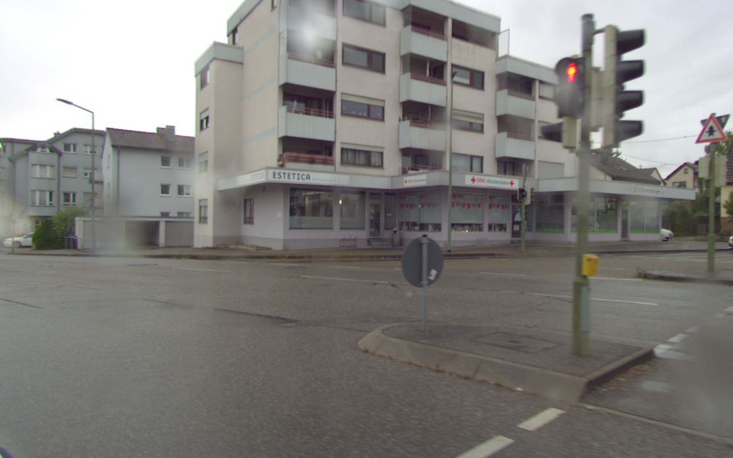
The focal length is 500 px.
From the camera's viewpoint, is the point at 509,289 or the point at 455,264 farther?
the point at 455,264

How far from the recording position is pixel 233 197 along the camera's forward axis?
106ft

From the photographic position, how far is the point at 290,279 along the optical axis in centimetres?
1330

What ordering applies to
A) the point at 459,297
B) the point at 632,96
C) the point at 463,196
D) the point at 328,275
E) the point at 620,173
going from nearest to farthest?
the point at 632,96, the point at 459,297, the point at 328,275, the point at 463,196, the point at 620,173

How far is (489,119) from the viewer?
32.8 meters

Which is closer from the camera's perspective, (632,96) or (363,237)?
(632,96)

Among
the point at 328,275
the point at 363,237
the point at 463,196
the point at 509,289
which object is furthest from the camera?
the point at 363,237

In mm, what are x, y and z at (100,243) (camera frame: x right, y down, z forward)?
(-19724, 1072, 38712)

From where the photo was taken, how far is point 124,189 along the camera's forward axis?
156ft

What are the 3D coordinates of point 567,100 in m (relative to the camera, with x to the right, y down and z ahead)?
(1.83, -1.14, 4.40)

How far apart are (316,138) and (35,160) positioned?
4578 centimetres

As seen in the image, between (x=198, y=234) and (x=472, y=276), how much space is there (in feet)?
84.9

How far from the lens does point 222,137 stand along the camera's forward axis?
31985 mm

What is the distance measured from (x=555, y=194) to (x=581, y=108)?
85.9 ft

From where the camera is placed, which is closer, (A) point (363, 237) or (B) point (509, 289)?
(B) point (509, 289)

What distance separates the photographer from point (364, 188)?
27182mm

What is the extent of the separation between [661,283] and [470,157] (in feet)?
72.5

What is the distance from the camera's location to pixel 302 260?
883 inches

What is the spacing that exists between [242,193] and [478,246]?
604 inches

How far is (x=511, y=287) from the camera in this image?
35.5 ft

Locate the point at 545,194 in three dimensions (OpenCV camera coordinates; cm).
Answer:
(1087, -205, 2944)

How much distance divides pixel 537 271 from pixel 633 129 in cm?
1122

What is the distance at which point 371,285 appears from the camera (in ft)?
38.4
